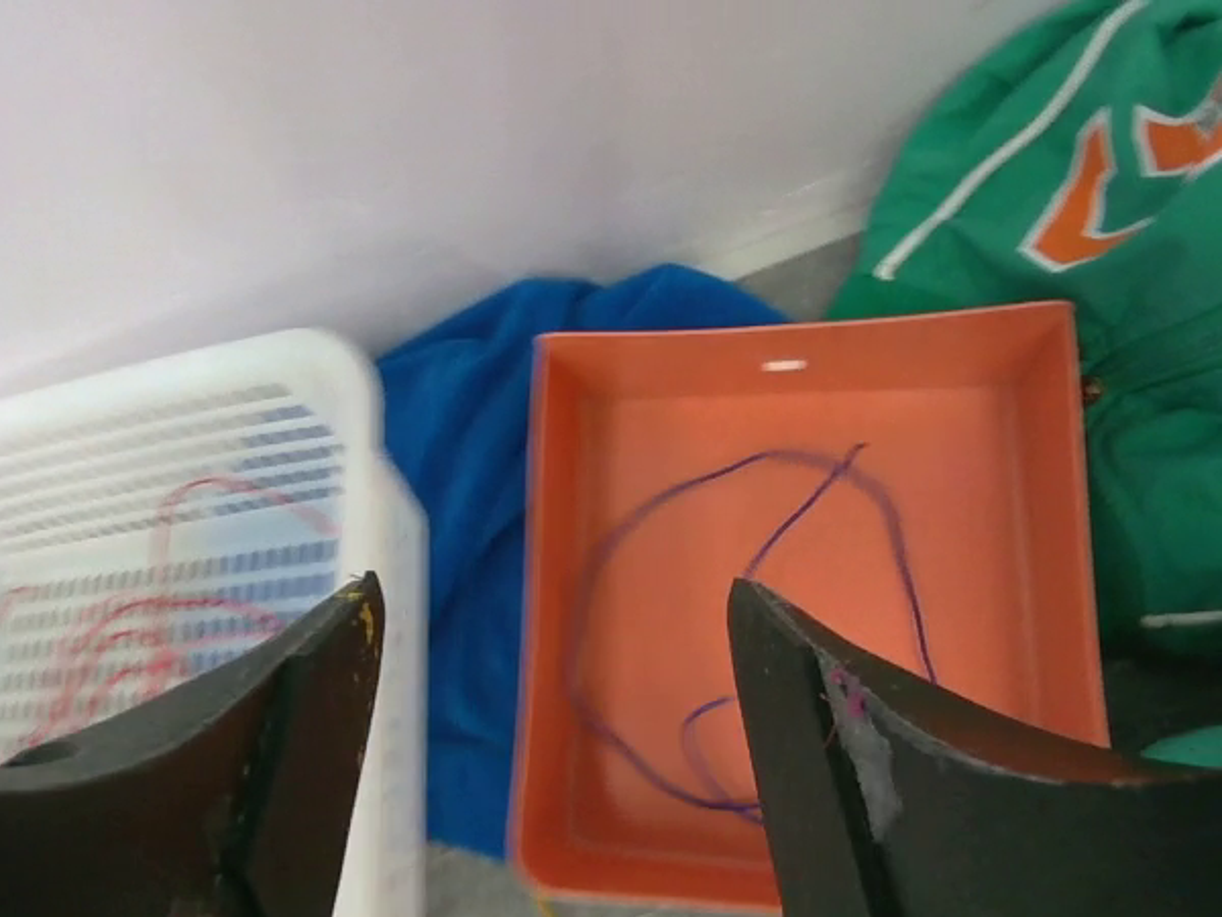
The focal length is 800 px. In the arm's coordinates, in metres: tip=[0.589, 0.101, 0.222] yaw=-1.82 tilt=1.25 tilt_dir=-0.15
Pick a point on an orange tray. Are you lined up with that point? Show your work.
Orange tray: pixel (978, 530)
Where the gripper would land if it went straight down: (699, 706)
Error right in the image ≈ 0.112 m
Error up in the image ≈ 0.062 m
Image right, in the arm's axes = (cos(yaw), sin(yaw)) = (cos(-1.82), sin(-1.82)) = (-0.247, -0.969)
Image up, in the arm's axes = (-sin(yaw), cos(yaw)) = (0.969, -0.247)
Move = error right · image right + error up · image up = 0.112 · (-0.247, -0.969) + 0.062 · (0.969, -0.247) = (0.032, -0.124) m
Target = tip + move = (0.589, 0.101) + (0.032, -0.124) = (0.621, -0.023) m
Distance to move = √(0.032² + (-0.124)²) = 0.128 m
Lined up (within 0.02 m)? 0.128 ≥ 0.02, so no
